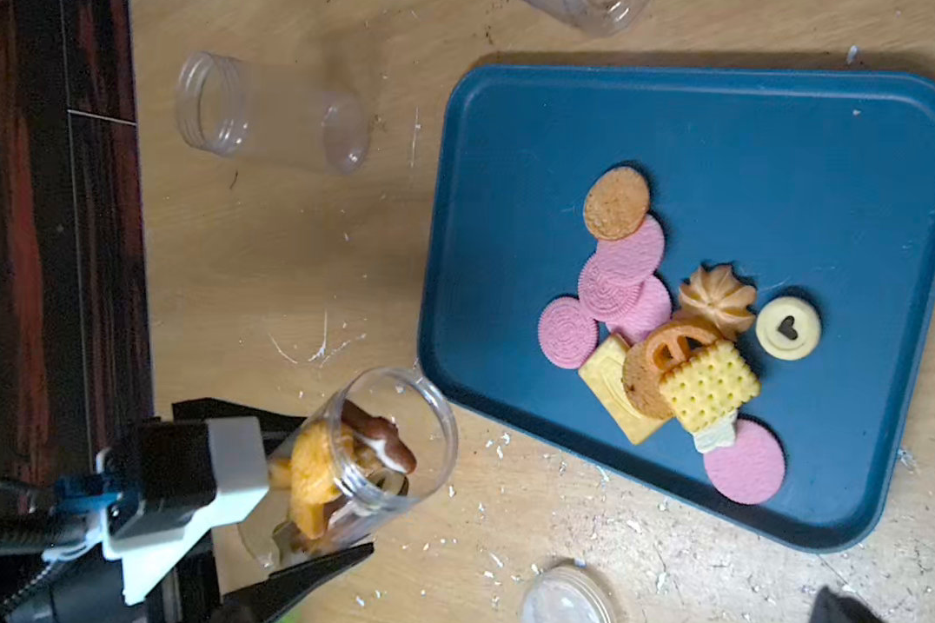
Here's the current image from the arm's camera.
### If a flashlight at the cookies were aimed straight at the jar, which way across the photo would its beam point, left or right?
left

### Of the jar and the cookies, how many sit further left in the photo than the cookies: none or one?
one

